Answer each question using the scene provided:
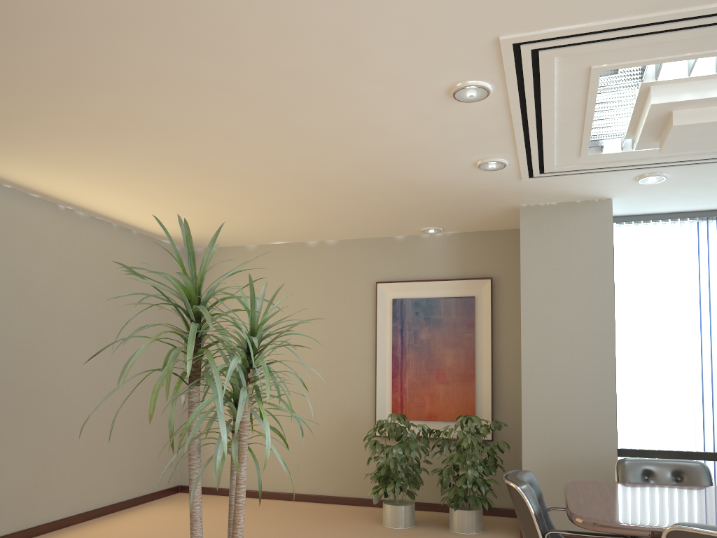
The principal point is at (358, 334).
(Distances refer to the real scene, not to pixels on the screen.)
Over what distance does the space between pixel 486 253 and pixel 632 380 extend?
6.42 feet

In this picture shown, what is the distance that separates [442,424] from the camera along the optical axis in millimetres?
6692

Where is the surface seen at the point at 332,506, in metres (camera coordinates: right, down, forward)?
(-0.28, 1.91, 6.87)

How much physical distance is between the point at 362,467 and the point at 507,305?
240 cm

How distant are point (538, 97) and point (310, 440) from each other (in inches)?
187

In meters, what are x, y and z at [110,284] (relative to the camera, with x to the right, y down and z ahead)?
(-2.61, -0.53, 6.50)

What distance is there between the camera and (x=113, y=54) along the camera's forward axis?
3077 millimetres

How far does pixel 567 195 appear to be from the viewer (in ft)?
17.7

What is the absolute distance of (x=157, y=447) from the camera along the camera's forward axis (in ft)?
23.7

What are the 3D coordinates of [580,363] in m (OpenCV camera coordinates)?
(1.96, 0.25, 5.45)

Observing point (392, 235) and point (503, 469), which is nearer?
point (503, 469)

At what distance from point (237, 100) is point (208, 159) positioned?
1066mm

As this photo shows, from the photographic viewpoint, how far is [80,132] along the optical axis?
4.08 m

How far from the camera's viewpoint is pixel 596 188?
5.17m

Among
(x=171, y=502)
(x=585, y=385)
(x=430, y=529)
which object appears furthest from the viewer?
(x=171, y=502)

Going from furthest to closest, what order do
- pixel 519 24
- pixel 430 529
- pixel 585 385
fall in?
pixel 430 529
pixel 585 385
pixel 519 24

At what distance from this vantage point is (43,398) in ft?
18.4

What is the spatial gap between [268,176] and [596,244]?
292 cm

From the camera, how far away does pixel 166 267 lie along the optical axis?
24.4 feet

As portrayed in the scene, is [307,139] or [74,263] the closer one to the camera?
[307,139]

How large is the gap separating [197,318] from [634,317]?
197 inches

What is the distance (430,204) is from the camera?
18.8ft

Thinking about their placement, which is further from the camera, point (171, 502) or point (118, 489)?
point (171, 502)
